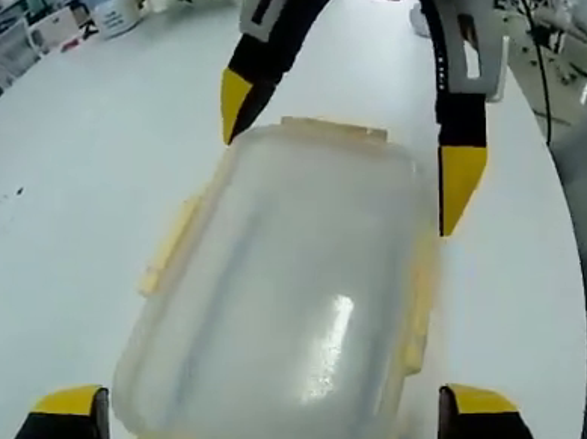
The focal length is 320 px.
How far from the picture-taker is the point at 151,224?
234 millimetres

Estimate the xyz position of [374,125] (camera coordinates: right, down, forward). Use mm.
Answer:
(76, -88, 285)

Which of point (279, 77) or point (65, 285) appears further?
point (65, 285)

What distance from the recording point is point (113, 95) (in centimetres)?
38.1

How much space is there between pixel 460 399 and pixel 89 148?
39.6 cm

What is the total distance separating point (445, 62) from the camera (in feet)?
0.368

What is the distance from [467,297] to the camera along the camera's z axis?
0.598 ft

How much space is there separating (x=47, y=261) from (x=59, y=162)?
0.489ft

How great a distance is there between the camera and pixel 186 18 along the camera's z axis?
557 millimetres

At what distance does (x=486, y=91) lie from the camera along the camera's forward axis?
0.358 ft

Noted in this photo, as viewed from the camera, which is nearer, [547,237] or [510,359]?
[510,359]

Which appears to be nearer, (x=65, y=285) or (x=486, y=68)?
(x=486, y=68)

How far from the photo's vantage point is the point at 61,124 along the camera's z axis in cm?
36.3

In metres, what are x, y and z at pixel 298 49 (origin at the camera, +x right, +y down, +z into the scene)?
(0.003, -0.094, 0.159)

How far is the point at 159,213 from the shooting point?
0.240 metres

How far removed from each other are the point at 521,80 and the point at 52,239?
290.7 cm

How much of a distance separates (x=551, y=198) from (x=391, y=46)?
0.990ft
